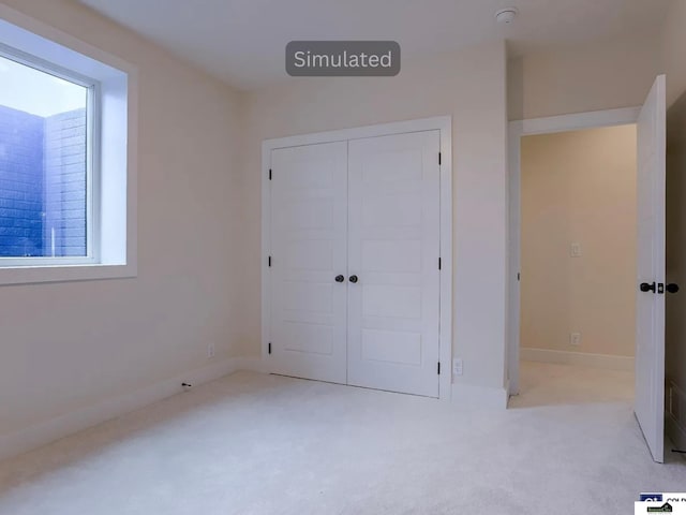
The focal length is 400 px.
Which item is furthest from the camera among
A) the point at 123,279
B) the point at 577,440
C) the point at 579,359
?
the point at 579,359

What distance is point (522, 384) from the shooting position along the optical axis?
329 centimetres

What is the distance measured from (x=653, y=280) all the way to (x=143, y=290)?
3141 mm

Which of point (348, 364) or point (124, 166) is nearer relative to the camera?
point (124, 166)

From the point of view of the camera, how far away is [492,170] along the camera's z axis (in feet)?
9.21

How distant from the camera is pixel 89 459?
2031 mm

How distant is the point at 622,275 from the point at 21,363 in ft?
15.5

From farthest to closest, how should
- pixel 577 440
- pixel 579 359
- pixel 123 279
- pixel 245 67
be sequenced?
pixel 579 359 → pixel 245 67 → pixel 123 279 → pixel 577 440

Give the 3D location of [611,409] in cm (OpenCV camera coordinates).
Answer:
(185, 105, 273)

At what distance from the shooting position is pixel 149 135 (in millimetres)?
2861

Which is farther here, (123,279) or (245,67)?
(245,67)

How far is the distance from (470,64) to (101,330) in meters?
3.11

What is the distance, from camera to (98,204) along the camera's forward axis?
9.01 ft

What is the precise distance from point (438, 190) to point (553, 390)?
184 centimetres

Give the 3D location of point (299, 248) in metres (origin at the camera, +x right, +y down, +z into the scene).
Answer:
(-0.38, -0.08, 3.49)

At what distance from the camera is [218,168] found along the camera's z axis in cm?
351

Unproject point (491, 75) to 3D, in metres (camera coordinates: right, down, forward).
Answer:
(1.05, -1.29, 2.80)

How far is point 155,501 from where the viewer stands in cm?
168

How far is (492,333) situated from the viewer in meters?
2.81

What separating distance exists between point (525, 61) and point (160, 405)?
368cm

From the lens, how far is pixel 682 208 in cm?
220

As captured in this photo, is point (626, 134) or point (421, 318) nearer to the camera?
point (421, 318)

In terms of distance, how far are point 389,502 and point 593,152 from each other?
3.79 metres
